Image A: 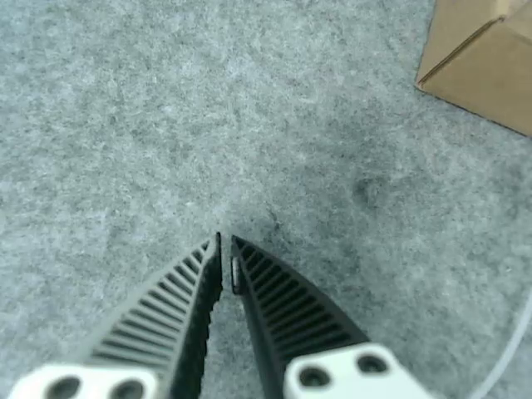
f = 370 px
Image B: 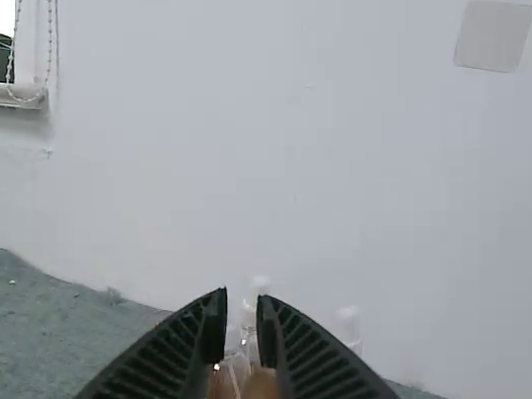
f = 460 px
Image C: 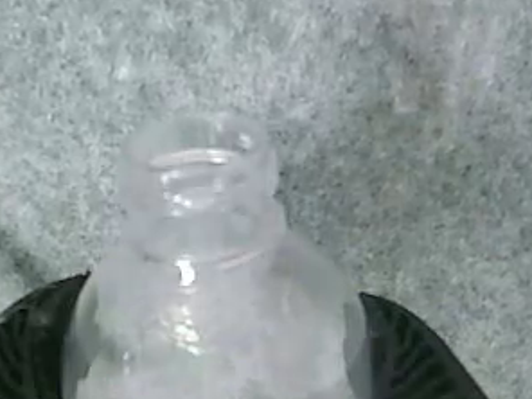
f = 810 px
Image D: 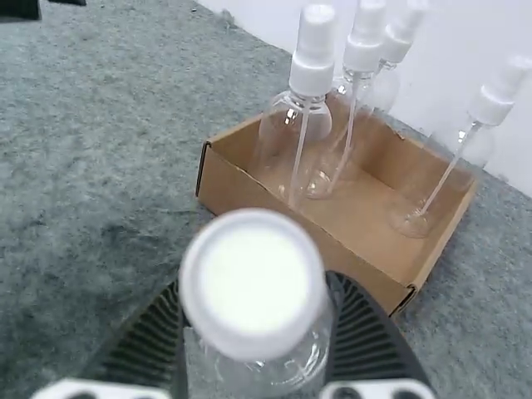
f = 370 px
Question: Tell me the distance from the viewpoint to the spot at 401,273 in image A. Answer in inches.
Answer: 6.3

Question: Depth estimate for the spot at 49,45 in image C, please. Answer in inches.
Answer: 6.3

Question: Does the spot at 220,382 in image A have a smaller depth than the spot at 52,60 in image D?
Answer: Yes

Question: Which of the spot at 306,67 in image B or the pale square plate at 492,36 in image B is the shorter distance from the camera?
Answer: pale square plate at 492,36 in image B

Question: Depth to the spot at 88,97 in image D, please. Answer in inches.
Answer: 15.1

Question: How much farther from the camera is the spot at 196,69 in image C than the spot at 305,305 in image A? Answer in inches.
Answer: 2.6

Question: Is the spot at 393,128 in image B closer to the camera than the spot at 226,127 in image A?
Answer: No

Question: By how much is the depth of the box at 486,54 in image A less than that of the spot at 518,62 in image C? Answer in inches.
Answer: 1.2

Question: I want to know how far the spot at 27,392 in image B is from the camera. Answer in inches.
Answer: 19.8

